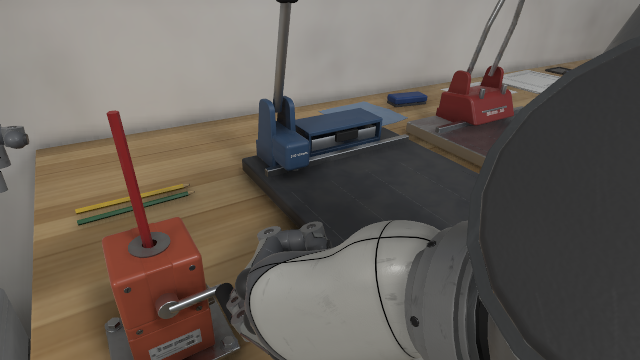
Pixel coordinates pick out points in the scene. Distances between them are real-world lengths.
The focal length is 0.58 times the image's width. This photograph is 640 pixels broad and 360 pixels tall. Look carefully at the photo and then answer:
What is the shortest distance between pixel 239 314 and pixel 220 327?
0.508 feet

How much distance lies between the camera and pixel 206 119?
922 millimetres

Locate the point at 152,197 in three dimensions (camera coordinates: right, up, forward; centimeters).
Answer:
(-27.2, -2.8, 61.5)

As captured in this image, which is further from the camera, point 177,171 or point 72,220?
point 177,171

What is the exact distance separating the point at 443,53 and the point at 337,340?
127.1 cm

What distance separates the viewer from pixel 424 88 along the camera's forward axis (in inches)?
49.49

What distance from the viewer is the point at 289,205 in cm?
55.5

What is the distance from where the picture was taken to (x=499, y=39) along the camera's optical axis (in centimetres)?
140.1

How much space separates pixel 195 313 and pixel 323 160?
0.387m

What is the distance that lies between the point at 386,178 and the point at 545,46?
1382mm

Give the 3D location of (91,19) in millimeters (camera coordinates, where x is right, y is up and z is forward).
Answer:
(-433, 304, 716)

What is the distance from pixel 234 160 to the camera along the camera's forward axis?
2.436 feet

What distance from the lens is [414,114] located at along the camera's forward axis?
3.352 ft

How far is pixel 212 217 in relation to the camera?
57.2cm

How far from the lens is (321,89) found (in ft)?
3.502

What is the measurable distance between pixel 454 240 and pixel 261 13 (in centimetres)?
87.1

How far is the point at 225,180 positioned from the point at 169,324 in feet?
1.197

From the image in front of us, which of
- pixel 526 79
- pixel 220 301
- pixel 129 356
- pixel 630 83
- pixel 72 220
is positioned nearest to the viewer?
pixel 630 83

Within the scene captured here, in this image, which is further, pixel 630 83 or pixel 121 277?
pixel 121 277

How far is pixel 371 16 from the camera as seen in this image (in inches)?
41.47

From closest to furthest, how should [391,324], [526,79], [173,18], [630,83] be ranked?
[630,83] < [391,324] < [173,18] < [526,79]

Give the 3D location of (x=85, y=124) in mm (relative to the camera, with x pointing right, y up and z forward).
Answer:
(-487, 115, 786)
